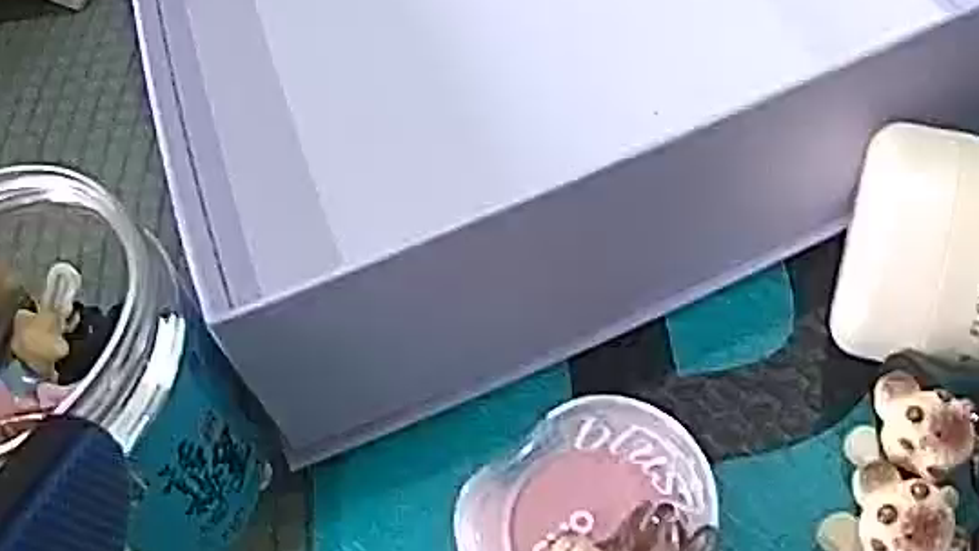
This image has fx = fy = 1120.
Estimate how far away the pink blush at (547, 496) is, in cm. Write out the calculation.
Physical size ≈ 5.5 cm
Endpoints: (453, 530), (698, 444)
Size in pixels = √((698 − 453)² + (530 − 444)²) = 260 px
Distance = focal length × physical size ÷ size in pixels = 1120 × 5.5 ÷ 260 = 23.7 cm
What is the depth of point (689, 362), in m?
0.25
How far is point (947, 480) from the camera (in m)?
0.20
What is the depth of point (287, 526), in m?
0.23
